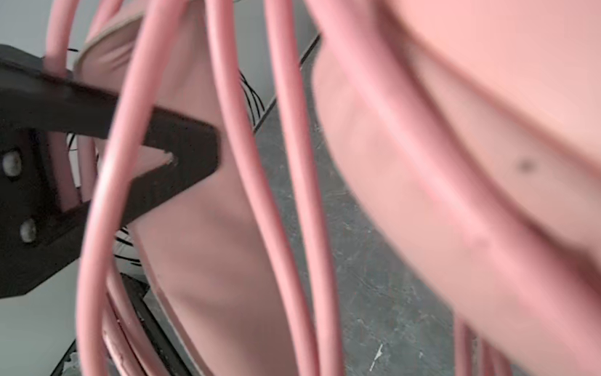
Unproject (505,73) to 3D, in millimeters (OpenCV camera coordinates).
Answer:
(21, -11, 51)

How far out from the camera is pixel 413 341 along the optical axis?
1.467ft

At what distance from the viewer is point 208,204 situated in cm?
17.3

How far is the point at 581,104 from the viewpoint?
4.8 cm

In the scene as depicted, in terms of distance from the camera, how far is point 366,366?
46.0 cm

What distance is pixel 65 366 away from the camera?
2.279 feet

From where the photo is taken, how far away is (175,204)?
0.560ft

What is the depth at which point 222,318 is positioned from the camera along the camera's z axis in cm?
16.1

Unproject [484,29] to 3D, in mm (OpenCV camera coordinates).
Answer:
(19, -15, 51)

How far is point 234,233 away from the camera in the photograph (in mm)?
174

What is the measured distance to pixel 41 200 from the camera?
5.78 inches

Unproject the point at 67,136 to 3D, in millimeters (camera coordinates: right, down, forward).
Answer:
(-76, -16, 154)
